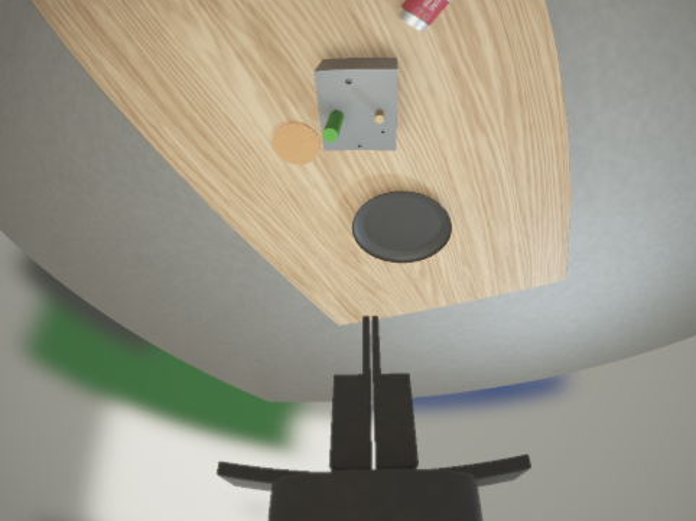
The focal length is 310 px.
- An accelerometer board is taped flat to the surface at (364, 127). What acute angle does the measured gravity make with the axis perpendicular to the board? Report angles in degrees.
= 0
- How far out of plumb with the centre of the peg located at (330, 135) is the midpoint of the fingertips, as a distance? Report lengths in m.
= 0.11
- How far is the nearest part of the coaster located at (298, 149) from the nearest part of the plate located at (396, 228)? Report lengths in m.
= 0.15
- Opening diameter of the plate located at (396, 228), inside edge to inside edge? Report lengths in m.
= 0.24
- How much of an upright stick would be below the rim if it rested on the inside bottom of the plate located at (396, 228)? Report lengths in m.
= 0.02
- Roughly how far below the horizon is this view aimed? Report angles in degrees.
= 39
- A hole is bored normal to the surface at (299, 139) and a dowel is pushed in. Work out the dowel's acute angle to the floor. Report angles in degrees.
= 90
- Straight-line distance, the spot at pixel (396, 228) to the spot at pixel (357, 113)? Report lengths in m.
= 0.34
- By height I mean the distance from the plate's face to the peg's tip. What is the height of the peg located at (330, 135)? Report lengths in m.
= 0.07
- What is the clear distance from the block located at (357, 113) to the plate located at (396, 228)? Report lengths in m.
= 0.13
